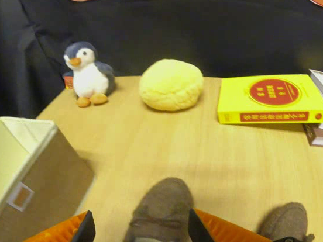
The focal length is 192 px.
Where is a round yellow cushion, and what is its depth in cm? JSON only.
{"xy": [171, 85], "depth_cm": 44.0}
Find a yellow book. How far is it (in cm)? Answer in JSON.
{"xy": [272, 99], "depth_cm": 36.5}
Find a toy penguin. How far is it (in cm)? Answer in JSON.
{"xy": [88, 74], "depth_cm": 55.3}
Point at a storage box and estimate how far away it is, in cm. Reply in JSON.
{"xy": [12, 184], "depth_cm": 19.7}
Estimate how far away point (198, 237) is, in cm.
11.2
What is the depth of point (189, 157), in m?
0.39
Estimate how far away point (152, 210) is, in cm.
24.0
